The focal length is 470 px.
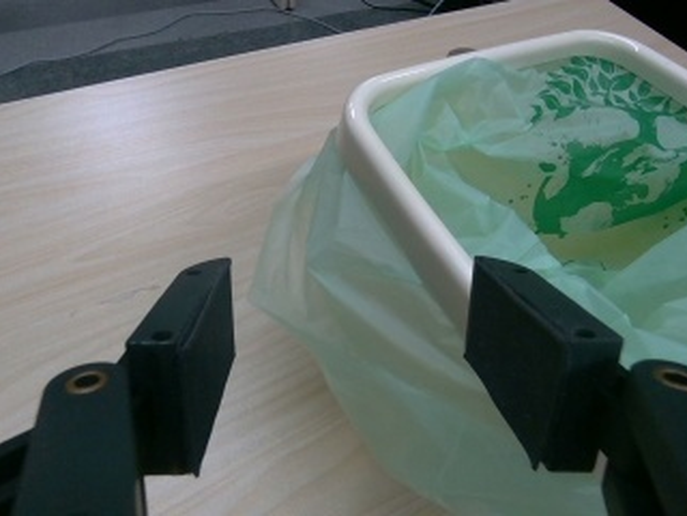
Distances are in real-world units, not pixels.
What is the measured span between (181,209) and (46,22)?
5.198ft

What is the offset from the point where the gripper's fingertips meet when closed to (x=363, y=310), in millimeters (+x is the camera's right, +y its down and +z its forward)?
(4, 10, 41)

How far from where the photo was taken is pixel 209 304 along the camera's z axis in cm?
8.4

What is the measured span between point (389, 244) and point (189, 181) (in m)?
0.22

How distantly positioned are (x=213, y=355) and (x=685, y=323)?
160 millimetres

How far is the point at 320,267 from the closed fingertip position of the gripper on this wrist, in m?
0.05

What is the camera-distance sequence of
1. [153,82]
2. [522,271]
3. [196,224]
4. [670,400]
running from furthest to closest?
[153,82] → [196,224] → [522,271] → [670,400]

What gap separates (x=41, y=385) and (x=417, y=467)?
0.20 m

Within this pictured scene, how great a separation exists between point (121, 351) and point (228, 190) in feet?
0.43

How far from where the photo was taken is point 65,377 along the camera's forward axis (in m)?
0.07

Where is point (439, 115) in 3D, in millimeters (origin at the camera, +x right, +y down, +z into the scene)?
(37, -56, 185)

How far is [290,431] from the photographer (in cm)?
24.4

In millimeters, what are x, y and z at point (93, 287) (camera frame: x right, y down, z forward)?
(-151, 17, 271)

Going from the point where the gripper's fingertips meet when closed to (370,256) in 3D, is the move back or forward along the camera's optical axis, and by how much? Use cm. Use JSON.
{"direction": "forward", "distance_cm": 3.9}

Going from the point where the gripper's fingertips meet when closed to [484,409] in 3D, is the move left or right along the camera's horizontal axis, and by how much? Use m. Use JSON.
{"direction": "right", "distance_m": 0.035}

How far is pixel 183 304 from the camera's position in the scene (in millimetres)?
80

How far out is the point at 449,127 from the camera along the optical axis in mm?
187

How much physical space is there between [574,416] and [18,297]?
0.961 feet

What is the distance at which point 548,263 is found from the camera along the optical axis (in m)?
0.15

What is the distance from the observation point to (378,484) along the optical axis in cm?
23.6

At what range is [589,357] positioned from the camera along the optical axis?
2.81 inches

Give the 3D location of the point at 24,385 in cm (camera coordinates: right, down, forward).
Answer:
(-16.8, 6.7, 23.4)

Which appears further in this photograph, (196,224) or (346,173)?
(196,224)

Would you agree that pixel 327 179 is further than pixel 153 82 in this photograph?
No

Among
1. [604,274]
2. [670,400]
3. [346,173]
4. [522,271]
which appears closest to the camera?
[670,400]

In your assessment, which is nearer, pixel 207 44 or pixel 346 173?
pixel 346 173

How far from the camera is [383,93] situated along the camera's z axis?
17.7cm
